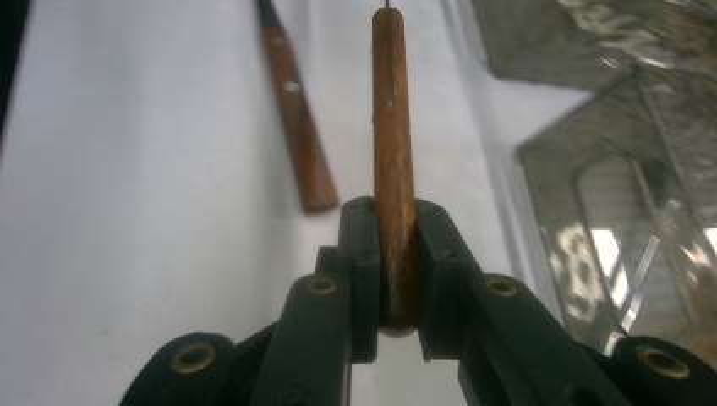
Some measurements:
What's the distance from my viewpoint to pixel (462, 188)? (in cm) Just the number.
20.1
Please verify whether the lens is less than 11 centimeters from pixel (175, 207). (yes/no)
no
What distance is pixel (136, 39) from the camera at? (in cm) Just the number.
16.6
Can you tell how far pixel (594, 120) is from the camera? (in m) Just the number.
0.176
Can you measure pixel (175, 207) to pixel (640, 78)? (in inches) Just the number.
8.0
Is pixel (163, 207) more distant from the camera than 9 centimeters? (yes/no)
yes
